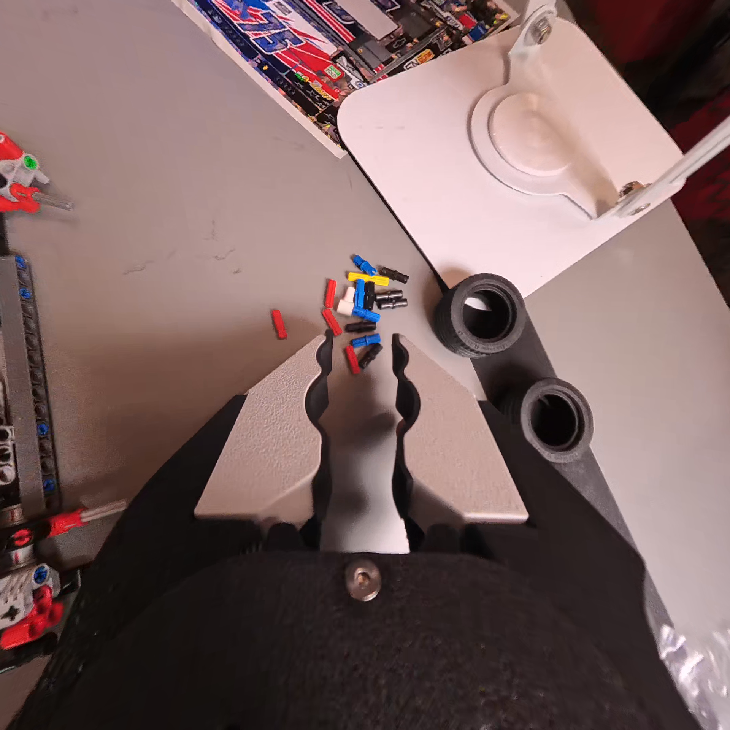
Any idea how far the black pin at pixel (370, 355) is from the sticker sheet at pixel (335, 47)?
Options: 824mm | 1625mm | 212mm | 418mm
212mm
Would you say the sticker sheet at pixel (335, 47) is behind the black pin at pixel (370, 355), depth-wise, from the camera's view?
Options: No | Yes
Yes
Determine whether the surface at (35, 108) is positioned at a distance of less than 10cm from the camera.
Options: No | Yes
No
